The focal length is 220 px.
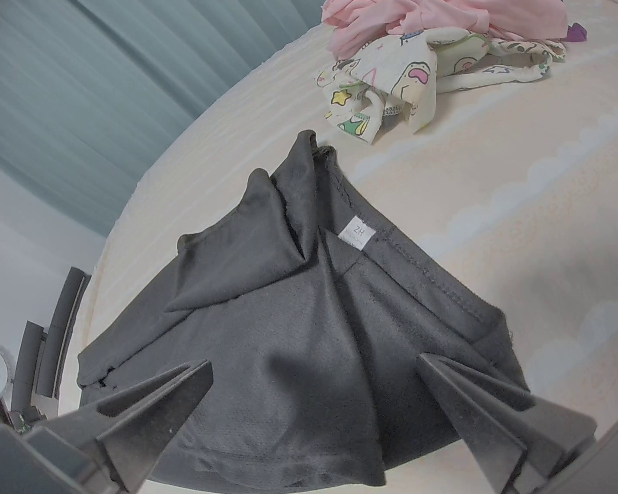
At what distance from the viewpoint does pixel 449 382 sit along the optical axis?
0.061 m

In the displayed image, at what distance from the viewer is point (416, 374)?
0.279 ft

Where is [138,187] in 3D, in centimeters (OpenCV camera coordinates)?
(-94.3, -33.1, 103.6)

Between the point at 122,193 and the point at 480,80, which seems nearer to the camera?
the point at 480,80

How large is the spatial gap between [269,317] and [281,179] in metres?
0.108

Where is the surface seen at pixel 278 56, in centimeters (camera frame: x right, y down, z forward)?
(-11.7, -74.0, 70.8)

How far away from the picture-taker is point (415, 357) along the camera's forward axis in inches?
3.47

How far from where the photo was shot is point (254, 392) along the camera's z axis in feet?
0.372

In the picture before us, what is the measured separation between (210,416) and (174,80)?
1.656 metres

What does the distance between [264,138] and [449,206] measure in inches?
10.55

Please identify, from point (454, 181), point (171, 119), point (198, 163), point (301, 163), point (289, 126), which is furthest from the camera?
point (171, 119)

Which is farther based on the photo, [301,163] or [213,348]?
[301,163]

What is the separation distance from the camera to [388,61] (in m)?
0.132

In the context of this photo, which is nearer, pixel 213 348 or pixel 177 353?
pixel 213 348

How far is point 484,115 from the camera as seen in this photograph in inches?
4.91

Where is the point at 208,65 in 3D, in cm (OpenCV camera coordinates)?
(-59.4, -107.7, 104.1)

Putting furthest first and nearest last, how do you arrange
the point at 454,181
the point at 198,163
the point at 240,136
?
the point at 198,163, the point at 240,136, the point at 454,181

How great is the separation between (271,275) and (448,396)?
113mm

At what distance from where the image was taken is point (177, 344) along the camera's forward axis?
174 millimetres

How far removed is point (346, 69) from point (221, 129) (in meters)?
0.418

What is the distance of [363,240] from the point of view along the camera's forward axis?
0.132m

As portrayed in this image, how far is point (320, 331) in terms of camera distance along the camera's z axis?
0.363 ft

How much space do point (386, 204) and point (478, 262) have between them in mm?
65
